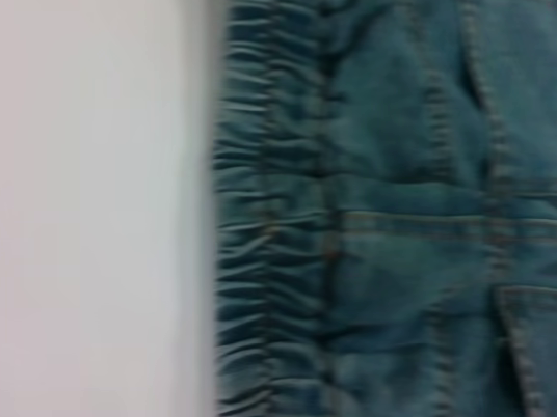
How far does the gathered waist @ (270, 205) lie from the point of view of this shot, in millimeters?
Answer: ~231 millimeters.
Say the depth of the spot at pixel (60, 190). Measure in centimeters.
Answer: ~20.3 centimeters.
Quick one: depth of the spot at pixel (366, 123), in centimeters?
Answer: ~26.0 centimeters.
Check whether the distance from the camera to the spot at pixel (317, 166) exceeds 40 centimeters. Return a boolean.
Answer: False
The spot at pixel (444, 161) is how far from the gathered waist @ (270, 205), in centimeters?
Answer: ~8.8 centimeters.
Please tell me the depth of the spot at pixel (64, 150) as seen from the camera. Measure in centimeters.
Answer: ~20.6 centimeters.
